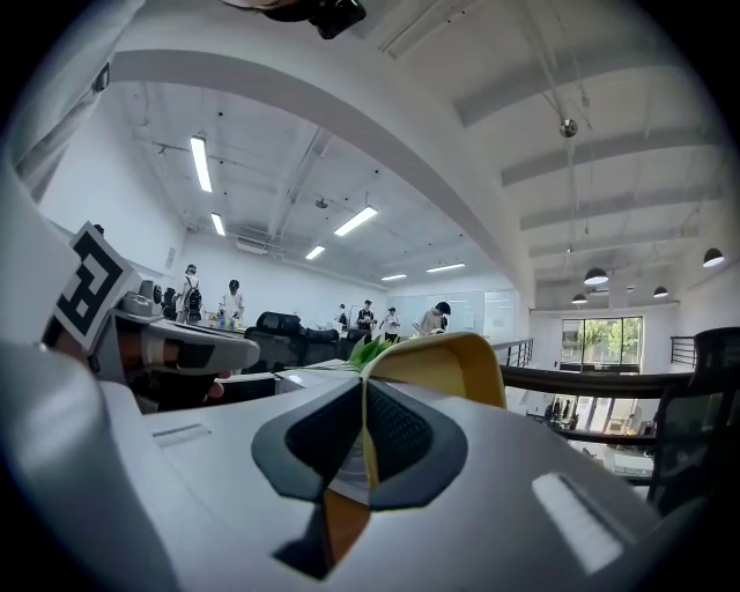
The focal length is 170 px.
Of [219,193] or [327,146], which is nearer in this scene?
[327,146]

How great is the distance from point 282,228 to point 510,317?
653.4 cm

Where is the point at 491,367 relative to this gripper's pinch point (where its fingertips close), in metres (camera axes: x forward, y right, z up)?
(0.027, 0.120, -0.016)

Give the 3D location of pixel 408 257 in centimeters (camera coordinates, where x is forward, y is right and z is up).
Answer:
(544.5, 129.4, 111.4)

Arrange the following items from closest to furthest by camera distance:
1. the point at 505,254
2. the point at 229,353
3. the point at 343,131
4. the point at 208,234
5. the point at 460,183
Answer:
1. the point at 229,353
2. the point at 343,131
3. the point at 460,183
4. the point at 505,254
5. the point at 208,234

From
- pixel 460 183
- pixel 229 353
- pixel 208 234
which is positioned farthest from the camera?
pixel 208 234

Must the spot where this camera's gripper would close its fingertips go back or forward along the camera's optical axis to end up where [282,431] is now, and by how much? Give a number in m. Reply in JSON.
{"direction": "back", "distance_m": 0.059}

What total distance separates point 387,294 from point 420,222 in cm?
309.2

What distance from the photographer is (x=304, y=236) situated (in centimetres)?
474.4

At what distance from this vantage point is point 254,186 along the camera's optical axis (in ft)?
9.090

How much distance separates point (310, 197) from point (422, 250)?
3.382 metres

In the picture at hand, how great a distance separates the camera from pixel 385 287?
6.293 m

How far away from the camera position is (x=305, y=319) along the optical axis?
5103mm

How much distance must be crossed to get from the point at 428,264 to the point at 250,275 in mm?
5443

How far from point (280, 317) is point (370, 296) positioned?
4882mm

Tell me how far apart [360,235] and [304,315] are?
286.4cm

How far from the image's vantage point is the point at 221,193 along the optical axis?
2816 mm

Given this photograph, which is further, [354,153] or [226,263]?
[226,263]

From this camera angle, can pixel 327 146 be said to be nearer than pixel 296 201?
Yes

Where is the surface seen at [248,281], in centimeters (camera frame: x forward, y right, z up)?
(448.6, -348.2, 30.5)

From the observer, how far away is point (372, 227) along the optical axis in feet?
13.604

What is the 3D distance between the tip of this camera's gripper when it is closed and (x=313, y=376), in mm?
332

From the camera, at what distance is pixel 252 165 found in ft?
7.295

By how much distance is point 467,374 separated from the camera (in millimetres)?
141

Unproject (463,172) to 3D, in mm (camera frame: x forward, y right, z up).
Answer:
(1303, 869, 1093)

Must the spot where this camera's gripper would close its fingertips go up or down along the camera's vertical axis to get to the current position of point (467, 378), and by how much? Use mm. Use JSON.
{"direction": "down", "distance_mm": 28}

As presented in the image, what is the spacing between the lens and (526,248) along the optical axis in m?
3.410
